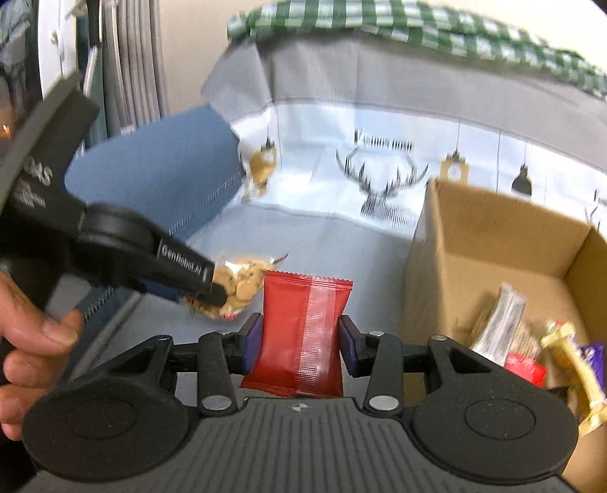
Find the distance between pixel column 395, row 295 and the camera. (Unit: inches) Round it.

13 in

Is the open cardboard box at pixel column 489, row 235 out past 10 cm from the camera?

yes

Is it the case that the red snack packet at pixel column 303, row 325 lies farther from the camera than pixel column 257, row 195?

no

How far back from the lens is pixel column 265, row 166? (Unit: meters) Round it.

0.58 m

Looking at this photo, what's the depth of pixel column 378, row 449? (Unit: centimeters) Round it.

4 cm

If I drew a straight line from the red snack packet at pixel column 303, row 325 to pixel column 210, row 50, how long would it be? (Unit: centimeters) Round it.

94 cm

